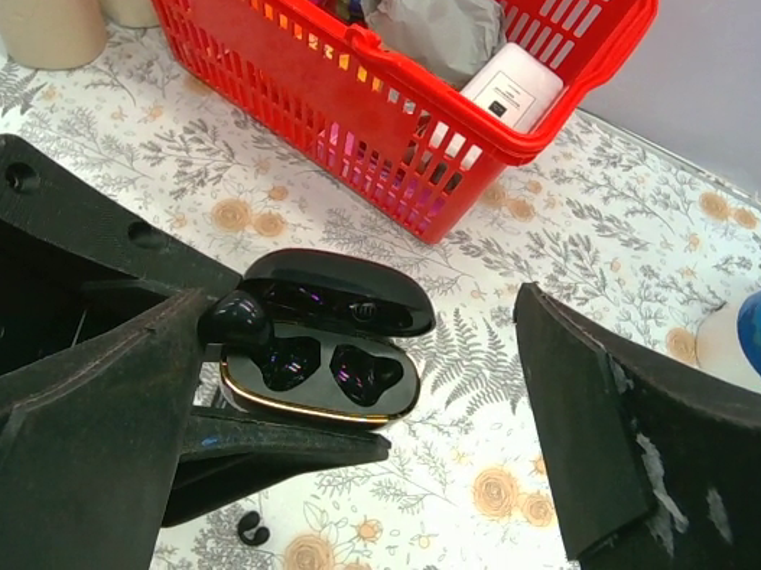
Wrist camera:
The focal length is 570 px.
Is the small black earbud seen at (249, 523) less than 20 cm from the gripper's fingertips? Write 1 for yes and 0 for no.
0
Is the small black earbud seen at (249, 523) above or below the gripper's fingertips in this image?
below
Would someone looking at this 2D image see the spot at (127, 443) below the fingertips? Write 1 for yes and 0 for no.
1
